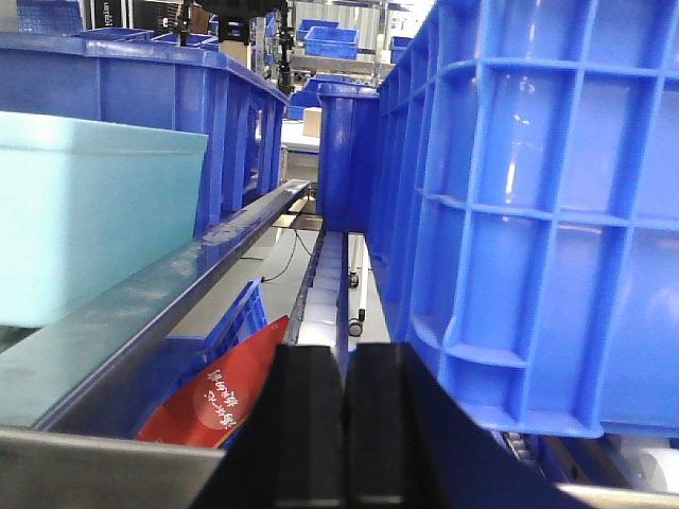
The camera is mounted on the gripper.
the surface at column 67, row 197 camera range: 244 mm
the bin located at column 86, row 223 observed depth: 263 mm
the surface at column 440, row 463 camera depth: 70 mm
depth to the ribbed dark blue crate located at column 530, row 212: 187 mm
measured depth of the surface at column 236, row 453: 77 mm
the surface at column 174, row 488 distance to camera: 166 mm
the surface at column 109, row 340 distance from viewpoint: 220 mm
